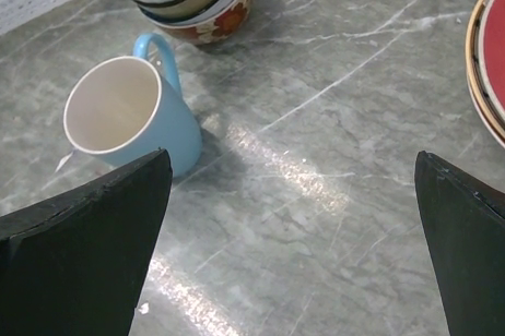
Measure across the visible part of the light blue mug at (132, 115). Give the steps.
Real span ~ 8.9 cm
Opposite edges: (68, 138), (182, 98)
Span in the image = sqrt((182 - 68)**2 + (138 - 98)**2) = 121 px
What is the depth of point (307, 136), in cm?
39.5
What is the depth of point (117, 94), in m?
0.363
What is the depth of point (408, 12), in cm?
43.1
